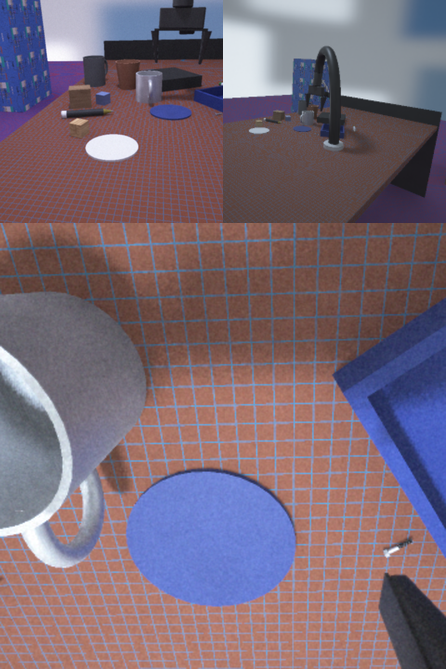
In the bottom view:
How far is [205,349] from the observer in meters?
0.18

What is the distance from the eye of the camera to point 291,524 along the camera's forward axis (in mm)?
213

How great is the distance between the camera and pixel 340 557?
22.4cm

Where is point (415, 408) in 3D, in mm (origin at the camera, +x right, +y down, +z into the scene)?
(96, -19, 178)

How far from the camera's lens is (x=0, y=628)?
283 millimetres

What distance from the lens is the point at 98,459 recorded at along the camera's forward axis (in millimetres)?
152

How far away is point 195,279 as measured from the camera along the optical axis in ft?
0.57

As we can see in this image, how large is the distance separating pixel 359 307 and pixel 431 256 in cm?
3.4

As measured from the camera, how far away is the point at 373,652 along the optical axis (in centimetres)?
25.5

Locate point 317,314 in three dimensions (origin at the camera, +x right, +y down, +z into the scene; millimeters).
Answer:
(43, -59, 171)

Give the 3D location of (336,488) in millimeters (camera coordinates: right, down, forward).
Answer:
(65, 24, 205)

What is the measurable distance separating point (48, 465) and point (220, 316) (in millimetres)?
105

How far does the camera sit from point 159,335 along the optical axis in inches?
7.26

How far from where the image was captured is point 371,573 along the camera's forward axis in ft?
0.74

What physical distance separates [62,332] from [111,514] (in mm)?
119
